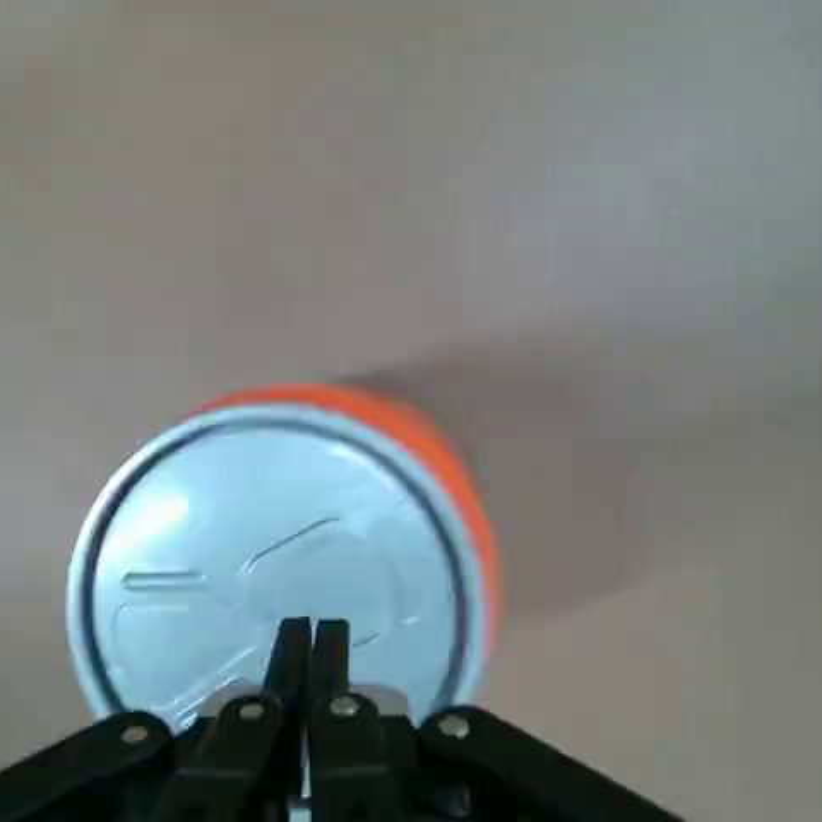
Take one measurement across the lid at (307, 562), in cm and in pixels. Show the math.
True span ≈ 15.9 cm
Opposite edges: (70, 573), (474, 555)
Span in pixels = √((474 − 70)² + (573 − 555)²) = 404 px
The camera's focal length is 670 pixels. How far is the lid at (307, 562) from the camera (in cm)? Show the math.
Distance = focal length × true span ÷ span in pixels = 670 × 15.9 ÷ 404 = 26.4 cm
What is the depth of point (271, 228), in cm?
45.6
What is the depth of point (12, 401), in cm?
48.2
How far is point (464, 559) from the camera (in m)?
0.242
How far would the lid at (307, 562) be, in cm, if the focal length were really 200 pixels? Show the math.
Distance = focal length × true span ÷ span in pixels = 200 × 15.9 ÷ 404 = 7.9 cm
